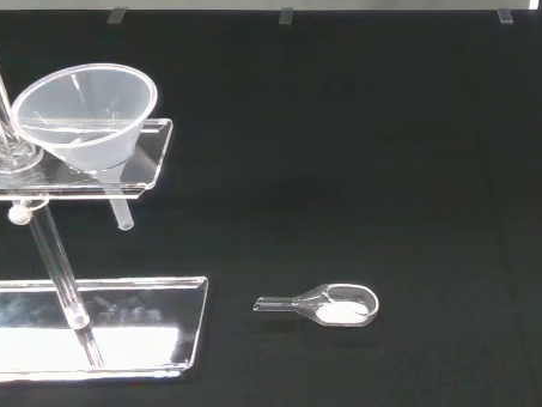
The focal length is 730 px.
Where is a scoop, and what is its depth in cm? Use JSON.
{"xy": [329, 305], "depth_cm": 62.6}
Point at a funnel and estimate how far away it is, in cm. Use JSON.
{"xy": [86, 120], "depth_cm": 50.4}
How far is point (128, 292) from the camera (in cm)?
64.0
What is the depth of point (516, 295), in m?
0.647
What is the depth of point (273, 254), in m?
0.678
